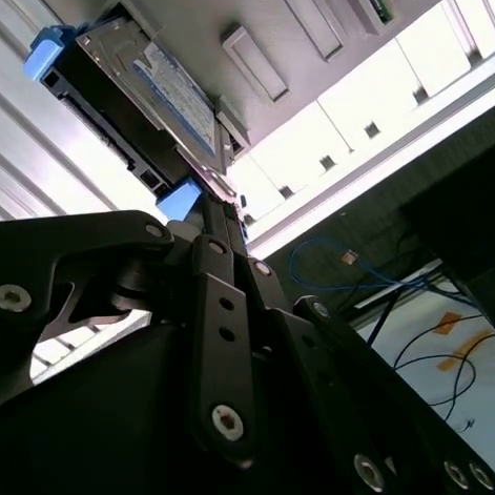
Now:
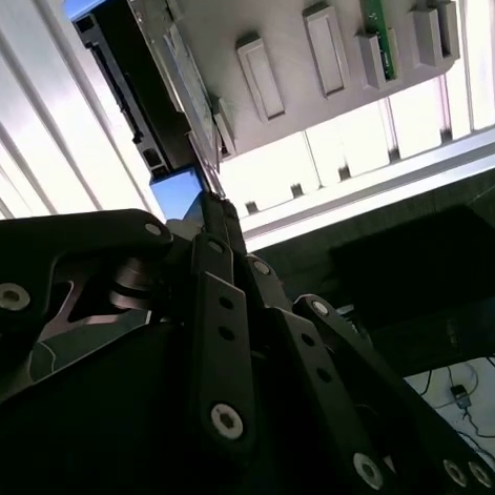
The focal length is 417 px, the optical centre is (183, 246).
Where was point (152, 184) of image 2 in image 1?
[158, 203]
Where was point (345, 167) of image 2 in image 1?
[371, 124]
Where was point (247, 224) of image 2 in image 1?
[285, 210]
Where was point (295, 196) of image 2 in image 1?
[327, 168]
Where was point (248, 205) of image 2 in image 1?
[282, 190]
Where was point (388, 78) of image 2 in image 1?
[385, 20]
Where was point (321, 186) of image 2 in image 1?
[351, 151]
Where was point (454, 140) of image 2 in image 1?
[485, 58]
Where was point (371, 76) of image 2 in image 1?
[367, 24]
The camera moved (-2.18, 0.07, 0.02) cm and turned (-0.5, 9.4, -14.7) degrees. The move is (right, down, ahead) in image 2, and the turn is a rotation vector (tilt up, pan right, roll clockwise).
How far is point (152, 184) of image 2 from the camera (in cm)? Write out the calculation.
Same point in image 1: (158, 203)
Lens distortion: small
With the camera's turn undone = (158, 203) rotated by (0.5, -9.4, 14.7) degrees = (101, 184)
Disparity in x = 101 − 152 = -51 px
Pixels from centre = 101 − 183 = -82 px
Depth = (focal length × move right − pixels from centre × move ahead) / disparity = (417 × (-2.18) − (-82) × 0.02) / (-51) = (-909.06 − (-1.64)) / (-51) = -907.42 / (-51) = 17.8 cm
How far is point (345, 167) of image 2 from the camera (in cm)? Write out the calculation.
Same point in image 1: (371, 124)
Lens distortion: small
With the camera's turn undone = (371, 124) rotated by (0.5, -9.4, 14.7) degrees = (318, 168)
Disparity in x = 318 − 345 = -27 px
Pixels from centre = 318 − 183 = 135 px
Depth = (focal length × move right − pixels from centre × move ahead) / disparity = (417 × (-2.18) − 135 × 0.02) / (-27) = (-909.06 − 2.7) / (-27) = -911.76 / (-27) = 33.8 cm
